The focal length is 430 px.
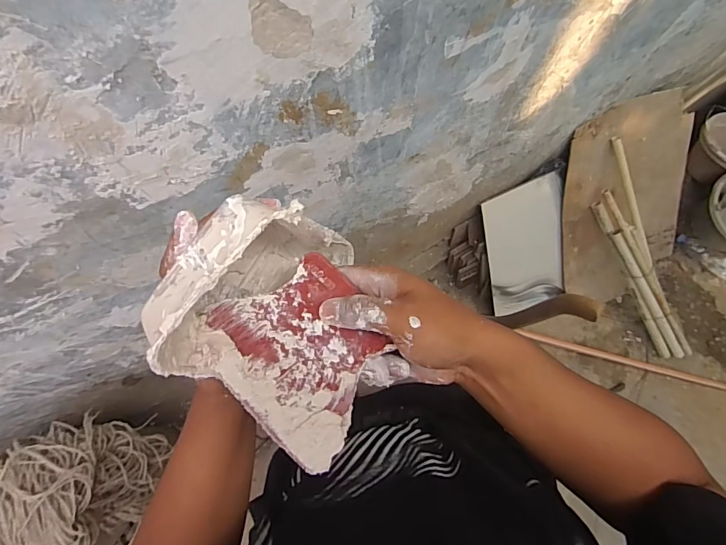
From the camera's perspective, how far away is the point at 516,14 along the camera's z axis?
50.6 centimetres

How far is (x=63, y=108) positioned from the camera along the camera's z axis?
33.7 centimetres

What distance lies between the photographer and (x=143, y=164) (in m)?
0.43

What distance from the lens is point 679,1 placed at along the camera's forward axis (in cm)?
69.9

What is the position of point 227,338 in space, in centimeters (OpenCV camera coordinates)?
(-8.3, 4.0, 27.8)

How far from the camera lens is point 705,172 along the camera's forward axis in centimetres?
158.4

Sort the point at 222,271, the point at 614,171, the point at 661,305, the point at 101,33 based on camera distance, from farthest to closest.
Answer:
the point at 661,305, the point at 614,171, the point at 101,33, the point at 222,271

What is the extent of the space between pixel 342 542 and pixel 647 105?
4.193 feet

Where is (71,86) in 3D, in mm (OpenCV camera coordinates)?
(-214, -138, 325)

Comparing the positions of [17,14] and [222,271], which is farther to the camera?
[17,14]

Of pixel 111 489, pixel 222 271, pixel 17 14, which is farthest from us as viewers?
pixel 111 489

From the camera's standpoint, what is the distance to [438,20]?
0.45 m

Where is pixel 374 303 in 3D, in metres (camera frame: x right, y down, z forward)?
(0.008, 0.020, 0.283)

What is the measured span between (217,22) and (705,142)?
1.89m

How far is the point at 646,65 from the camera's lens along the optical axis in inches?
35.83

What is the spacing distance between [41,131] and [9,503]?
573mm

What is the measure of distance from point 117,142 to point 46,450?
55.9cm

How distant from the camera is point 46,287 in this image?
0.54 m

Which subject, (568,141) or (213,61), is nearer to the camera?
(213,61)

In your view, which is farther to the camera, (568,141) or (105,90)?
(568,141)

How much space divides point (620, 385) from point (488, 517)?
4.662ft

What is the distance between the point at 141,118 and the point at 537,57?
0.56m

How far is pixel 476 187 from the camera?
1.04 meters
